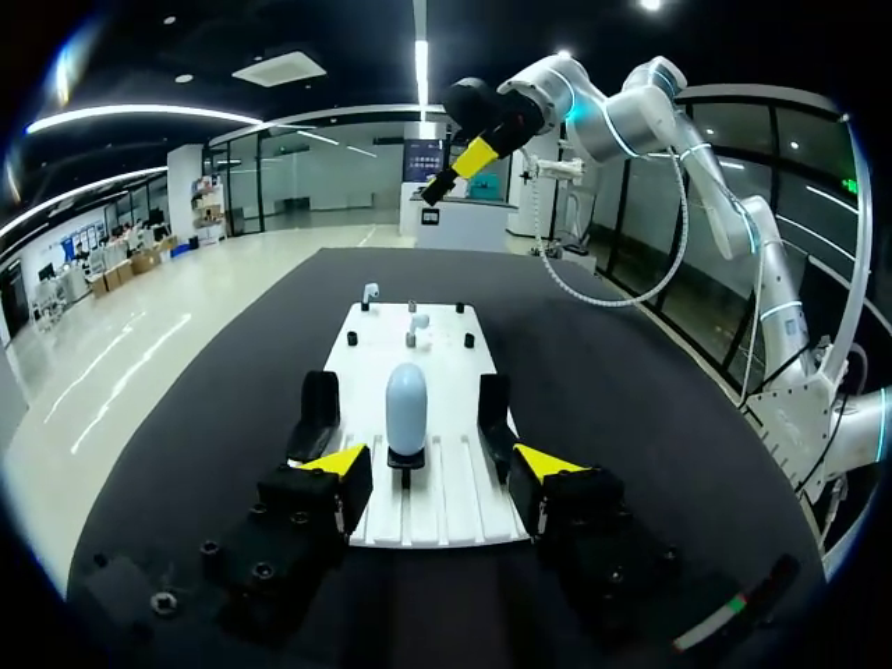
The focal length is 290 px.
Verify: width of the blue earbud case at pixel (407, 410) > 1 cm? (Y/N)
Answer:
Y
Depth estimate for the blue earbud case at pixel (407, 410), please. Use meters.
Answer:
0.149 m
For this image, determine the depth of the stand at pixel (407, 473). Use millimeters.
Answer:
163 mm
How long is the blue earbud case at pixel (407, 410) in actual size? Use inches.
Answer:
2.0 in
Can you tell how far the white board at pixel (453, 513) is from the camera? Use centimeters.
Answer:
14.4 cm
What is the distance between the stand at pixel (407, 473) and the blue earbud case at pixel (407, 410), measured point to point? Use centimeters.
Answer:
4.6 cm
